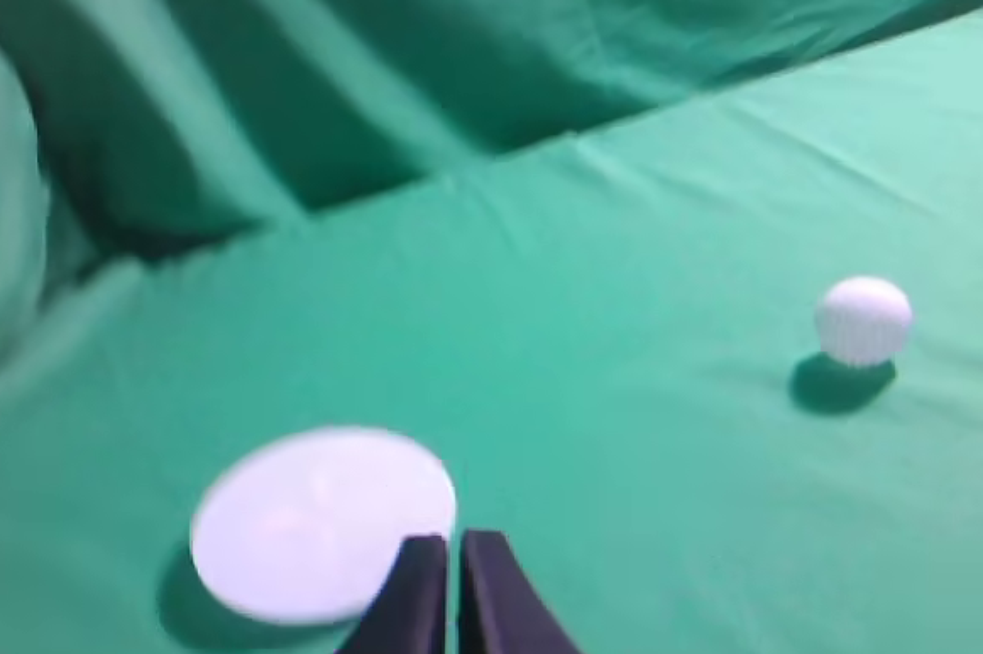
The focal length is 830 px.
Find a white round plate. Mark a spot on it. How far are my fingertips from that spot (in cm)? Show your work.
Where the fingertips would meet: pixel (457, 596), depth: about 12.0 cm
White round plate: pixel (308, 516), depth: about 38.0 cm
Ahead = object depth - fingertip depth = 38.0 - 12.0 = 26.0 cm
Right of the fingertips: about -6.3 cm
Down from the fingertips: about 3.2 cm
Total distance = sqrt(ahead^2 + right^2 + down^2) = sqrt(26.0^2 + (-6.3)^2 + 3.2^2) = 26.9 cm
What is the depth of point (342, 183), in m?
0.74
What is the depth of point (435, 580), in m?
0.10
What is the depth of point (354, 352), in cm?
51.1
